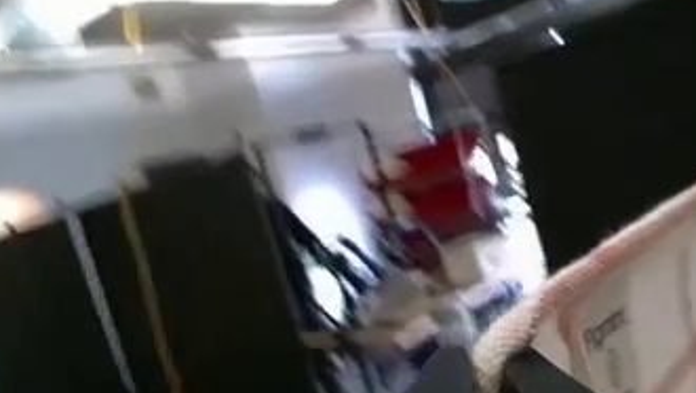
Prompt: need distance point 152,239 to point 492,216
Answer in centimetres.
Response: 203 centimetres

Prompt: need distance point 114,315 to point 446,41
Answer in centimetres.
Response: 300 centimetres

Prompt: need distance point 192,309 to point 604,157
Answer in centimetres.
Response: 205 centimetres

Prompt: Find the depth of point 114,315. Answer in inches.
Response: 132 inches

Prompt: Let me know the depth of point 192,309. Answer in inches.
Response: 121 inches

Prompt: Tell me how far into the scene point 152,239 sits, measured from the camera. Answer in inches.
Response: 125 inches

